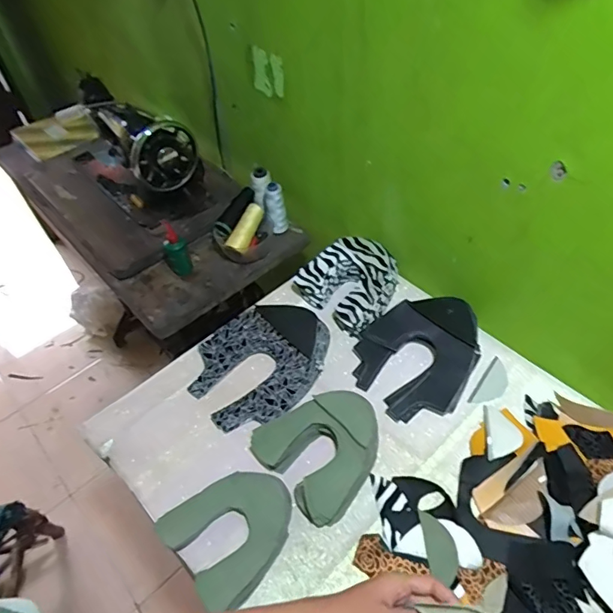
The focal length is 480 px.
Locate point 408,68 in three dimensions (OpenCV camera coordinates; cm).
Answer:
(14.5, -33.7, 68.4)

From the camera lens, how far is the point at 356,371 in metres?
0.804

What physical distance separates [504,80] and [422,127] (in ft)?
0.486

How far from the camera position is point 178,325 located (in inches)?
36.18

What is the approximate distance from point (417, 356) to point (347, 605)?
451mm

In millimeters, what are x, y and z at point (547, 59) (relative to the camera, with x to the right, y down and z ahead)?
(267, -272, 526)

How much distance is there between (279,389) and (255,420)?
6.2 cm

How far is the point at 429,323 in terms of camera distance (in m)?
0.815

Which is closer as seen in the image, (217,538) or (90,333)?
(217,538)

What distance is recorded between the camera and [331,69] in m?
0.802

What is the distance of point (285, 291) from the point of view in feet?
3.072

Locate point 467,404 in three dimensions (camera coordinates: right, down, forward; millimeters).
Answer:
(259, 157, 754)

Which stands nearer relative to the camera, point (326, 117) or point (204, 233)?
point (326, 117)

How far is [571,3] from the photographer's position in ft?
1.562

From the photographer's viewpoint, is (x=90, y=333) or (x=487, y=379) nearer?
(x=487, y=379)

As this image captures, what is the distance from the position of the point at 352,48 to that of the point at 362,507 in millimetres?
682

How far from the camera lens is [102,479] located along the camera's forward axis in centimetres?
143.3

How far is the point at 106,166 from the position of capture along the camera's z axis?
4.054 ft

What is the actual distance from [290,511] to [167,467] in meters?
0.205

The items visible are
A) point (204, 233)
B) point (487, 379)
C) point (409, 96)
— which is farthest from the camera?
point (204, 233)

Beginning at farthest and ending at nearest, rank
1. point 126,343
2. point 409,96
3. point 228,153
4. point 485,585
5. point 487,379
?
1. point 126,343
2. point 228,153
3. point 487,379
4. point 409,96
5. point 485,585

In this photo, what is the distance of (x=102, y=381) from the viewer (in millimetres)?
1708

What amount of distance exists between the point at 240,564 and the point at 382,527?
19.5 centimetres
